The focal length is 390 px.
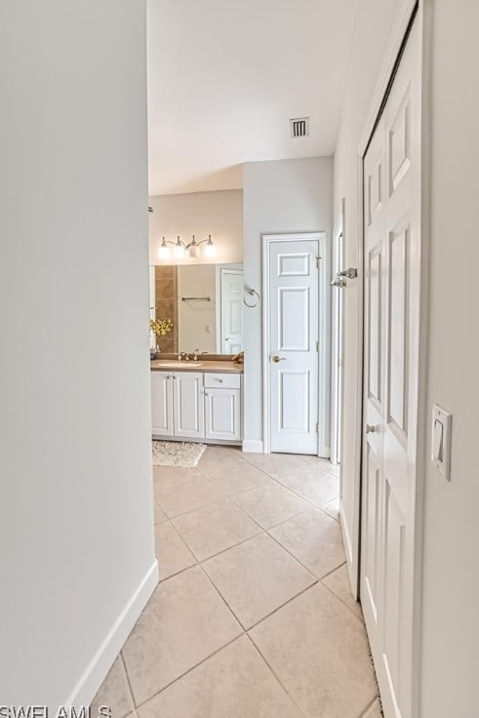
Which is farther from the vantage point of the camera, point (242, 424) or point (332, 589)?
point (242, 424)

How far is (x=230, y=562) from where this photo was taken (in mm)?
2104

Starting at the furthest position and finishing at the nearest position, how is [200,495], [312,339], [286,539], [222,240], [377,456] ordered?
[222,240] → [312,339] → [200,495] → [286,539] → [377,456]

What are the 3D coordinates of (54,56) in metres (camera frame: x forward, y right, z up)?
(1.13, -0.54, 0.88)

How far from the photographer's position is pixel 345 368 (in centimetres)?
232

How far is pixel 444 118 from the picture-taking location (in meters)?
0.74

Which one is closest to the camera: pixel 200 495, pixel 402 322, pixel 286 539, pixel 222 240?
pixel 402 322

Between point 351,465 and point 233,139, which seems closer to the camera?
point 351,465

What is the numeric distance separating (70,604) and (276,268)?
9.93 ft

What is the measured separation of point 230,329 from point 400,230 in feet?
10.6

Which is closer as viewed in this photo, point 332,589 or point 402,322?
point 402,322

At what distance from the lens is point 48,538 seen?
1130 millimetres

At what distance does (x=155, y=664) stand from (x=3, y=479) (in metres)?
1.06

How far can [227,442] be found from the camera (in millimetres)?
3961

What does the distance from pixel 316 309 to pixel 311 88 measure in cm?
172

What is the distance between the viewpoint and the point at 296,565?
6.80ft

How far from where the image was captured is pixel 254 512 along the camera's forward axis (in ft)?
8.68

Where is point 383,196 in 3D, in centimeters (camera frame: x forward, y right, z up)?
(131, 49, 55)

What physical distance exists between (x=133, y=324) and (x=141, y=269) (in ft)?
0.86

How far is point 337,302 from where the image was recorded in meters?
3.45

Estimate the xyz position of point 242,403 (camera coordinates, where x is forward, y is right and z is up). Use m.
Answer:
(3.84, 0.03, -0.44)

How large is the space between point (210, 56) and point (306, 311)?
6.81ft

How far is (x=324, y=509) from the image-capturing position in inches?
105
